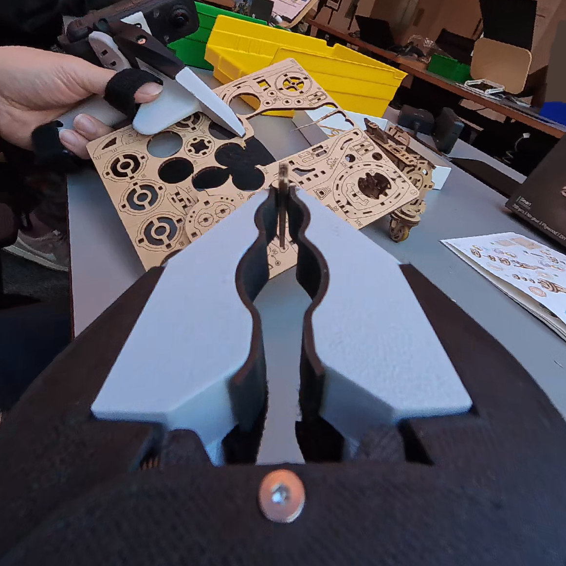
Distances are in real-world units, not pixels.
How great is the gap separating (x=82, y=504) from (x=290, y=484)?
26 mm

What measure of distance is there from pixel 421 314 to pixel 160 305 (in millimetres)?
55

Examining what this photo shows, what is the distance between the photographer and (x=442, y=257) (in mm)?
375

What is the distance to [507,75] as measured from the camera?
1.95 m

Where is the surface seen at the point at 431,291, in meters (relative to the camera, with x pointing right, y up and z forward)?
(0.034, -0.001, 0.089)

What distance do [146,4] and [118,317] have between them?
1.124 feet

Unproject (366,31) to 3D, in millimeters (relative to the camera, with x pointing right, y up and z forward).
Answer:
(570, 1712, 2413)

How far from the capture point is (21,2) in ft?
2.43

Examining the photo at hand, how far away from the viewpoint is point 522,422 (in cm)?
6.6

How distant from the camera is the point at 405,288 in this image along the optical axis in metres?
0.09

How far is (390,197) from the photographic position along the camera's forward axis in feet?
0.84

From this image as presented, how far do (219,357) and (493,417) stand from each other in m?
0.05

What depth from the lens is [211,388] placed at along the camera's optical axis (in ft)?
0.23

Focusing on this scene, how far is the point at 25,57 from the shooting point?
250mm

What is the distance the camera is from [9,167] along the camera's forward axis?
41.04 inches

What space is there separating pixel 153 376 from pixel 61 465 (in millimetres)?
17

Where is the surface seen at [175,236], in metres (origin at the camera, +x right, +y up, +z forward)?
(-0.066, 0.031, 0.241)
